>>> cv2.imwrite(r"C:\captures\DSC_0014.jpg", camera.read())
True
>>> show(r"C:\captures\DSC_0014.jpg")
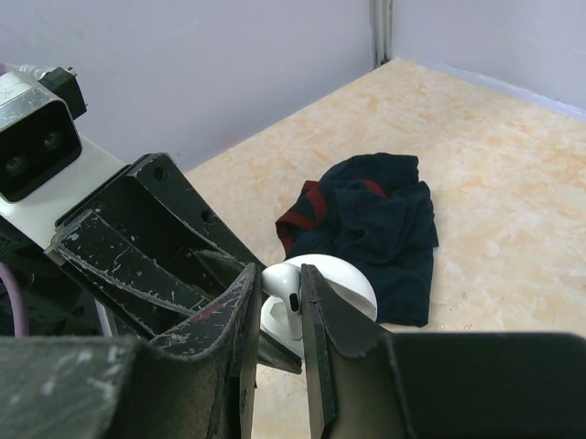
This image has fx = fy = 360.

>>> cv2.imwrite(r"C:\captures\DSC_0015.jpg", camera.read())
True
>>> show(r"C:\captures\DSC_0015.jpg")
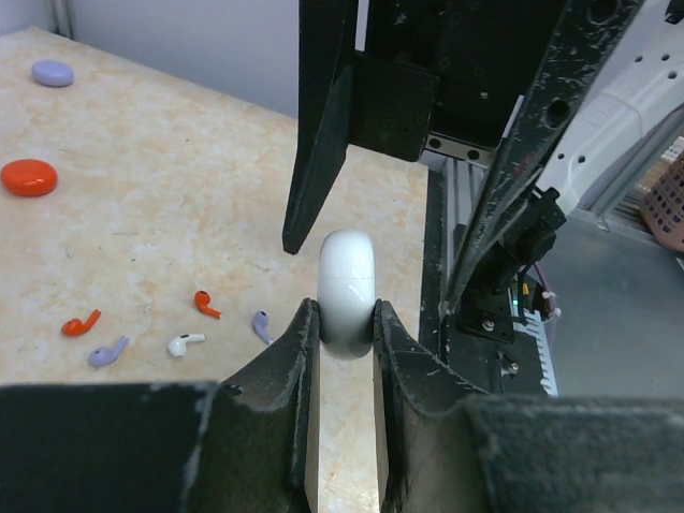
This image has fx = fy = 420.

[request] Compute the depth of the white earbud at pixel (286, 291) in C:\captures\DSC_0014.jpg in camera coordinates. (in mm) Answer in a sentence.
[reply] Measured from the camera, the white earbud at pixel (286, 291) in C:\captures\DSC_0014.jpg is 140 mm away.
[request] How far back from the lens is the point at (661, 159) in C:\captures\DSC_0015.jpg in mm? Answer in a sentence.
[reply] The distance from the camera to the point at (661, 159) in C:\captures\DSC_0015.jpg is 758 mm.
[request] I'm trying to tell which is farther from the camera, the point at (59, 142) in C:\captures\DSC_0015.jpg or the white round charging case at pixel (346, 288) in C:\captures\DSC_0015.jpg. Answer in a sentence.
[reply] Of the two, the point at (59, 142) in C:\captures\DSC_0015.jpg and the white round charging case at pixel (346, 288) in C:\captures\DSC_0015.jpg, the farther is the point at (59, 142) in C:\captures\DSC_0015.jpg.
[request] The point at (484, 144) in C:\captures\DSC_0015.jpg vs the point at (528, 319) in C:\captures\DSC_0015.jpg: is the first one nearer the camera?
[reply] yep
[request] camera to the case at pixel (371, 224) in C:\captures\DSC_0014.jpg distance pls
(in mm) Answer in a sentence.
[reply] The distance between the camera and the case at pixel (371, 224) in C:\captures\DSC_0014.jpg comes out to 417 mm.
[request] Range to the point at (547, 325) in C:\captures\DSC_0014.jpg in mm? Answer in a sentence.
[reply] The point at (547, 325) in C:\captures\DSC_0014.jpg sits 359 mm from the camera.
